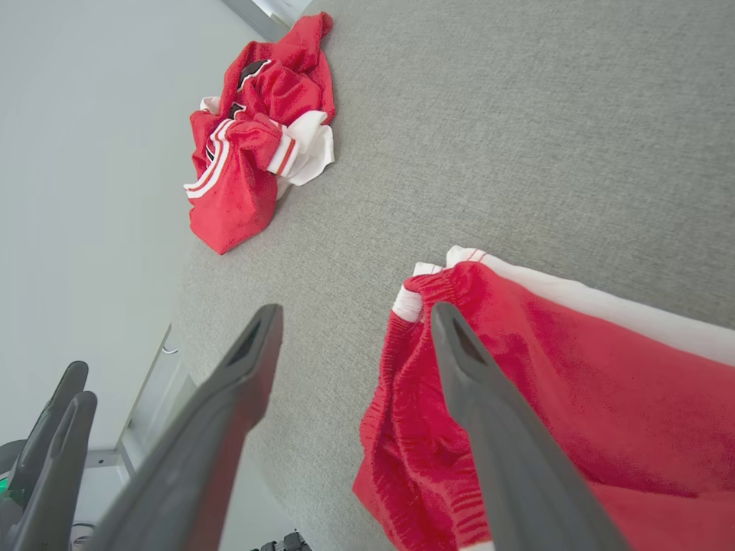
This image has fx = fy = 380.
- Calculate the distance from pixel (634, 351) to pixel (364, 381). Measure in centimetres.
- 14.6cm
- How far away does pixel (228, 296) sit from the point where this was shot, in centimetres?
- 36.2cm
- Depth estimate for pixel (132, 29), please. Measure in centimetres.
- 68.9cm
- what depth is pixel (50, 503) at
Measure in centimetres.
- 16.7cm
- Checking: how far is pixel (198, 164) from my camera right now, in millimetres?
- 352mm
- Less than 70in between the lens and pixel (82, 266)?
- yes
